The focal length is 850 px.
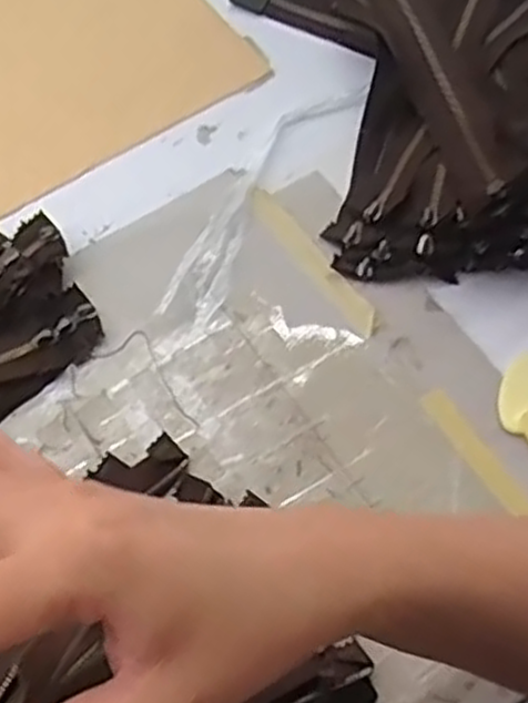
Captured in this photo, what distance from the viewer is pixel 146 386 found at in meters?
0.503

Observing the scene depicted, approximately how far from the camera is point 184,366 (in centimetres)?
50.9

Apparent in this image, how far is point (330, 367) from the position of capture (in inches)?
20.25

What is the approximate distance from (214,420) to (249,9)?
1.065 ft

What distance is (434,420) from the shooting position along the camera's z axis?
1.630 ft

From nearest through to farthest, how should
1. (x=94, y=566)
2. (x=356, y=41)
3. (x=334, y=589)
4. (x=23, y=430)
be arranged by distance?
(x=94, y=566)
(x=334, y=589)
(x=23, y=430)
(x=356, y=41)

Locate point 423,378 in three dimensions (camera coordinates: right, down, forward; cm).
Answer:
(9.4, 1.7, 50.9)

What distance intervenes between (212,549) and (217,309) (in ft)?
1.002

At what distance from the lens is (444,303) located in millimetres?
534

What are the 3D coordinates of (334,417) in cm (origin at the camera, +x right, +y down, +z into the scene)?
(4.1, 3.9, 49.8)

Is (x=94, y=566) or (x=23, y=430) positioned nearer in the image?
(x=94, y=566)

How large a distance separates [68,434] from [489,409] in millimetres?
246

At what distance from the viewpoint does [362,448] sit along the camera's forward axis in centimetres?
48.9

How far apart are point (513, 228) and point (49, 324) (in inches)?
11.03

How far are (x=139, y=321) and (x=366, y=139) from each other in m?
0.199

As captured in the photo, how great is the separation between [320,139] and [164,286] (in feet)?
0.504

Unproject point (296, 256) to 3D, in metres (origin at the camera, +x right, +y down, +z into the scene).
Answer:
(0.020, -0.059, 0.549)

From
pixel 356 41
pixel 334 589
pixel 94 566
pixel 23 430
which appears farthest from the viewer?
pixel 356 41

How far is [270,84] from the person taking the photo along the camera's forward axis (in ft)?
1.978

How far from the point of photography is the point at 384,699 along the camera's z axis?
42.9 centimetres

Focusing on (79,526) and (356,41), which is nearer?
(79,526)

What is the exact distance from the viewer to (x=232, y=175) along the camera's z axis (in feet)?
1.865

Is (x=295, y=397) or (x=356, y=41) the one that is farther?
(x=356, y=41)
